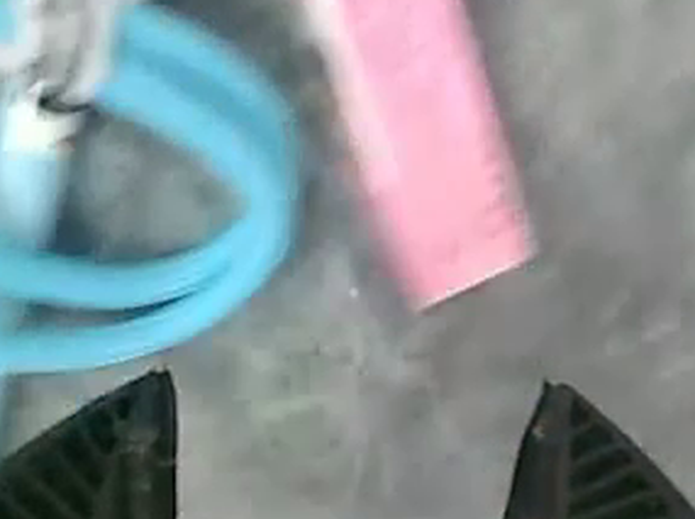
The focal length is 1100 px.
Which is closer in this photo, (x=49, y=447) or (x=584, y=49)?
(x=49, y=447)

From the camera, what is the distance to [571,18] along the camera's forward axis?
0.153 metres

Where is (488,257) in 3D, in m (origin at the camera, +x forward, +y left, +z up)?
(0.157, -0.020, 0.000)

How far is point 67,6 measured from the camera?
0.126m

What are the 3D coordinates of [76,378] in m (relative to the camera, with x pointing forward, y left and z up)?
(0.160, 0.040, -0.018)

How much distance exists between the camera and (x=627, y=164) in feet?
0.526

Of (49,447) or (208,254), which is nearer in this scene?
(49,447)

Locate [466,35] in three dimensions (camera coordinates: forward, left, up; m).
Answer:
(0.152, -0.016, 0.031)

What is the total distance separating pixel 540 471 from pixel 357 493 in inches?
2.31

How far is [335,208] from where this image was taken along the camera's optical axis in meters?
0.157

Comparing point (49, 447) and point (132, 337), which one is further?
point (132, 337)

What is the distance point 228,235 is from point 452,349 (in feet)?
0.127

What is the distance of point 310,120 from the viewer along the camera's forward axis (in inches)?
6.01

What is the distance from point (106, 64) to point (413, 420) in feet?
0.240

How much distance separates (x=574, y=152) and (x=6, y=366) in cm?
8.5

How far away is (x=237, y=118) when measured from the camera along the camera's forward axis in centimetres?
13.9

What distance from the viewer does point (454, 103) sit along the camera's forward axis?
0.489 ft

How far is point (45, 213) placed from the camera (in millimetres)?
148

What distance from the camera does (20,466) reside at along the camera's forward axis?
11.0 centimetres

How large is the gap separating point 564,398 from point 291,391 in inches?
1.95

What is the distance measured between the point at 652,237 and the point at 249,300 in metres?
0.060
